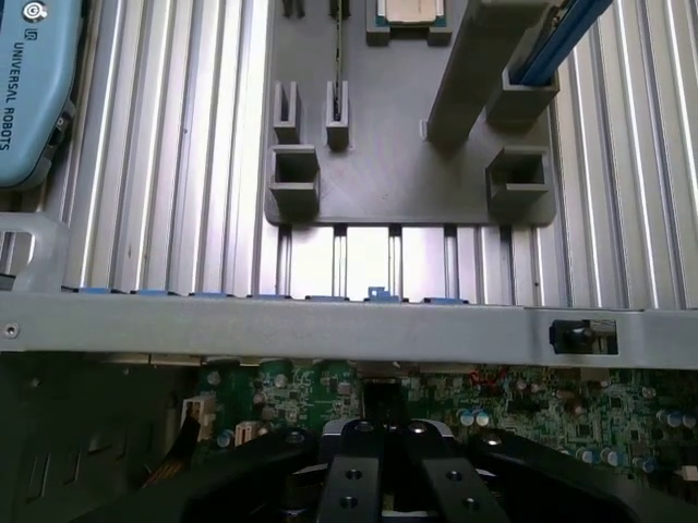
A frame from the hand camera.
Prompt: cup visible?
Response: No

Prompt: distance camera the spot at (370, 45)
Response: 32.7 cm

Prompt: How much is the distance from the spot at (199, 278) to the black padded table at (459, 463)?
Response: Can't see any black padded table

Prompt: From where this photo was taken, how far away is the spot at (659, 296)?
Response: 29.7 cm

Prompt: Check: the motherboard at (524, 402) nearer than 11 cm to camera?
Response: No

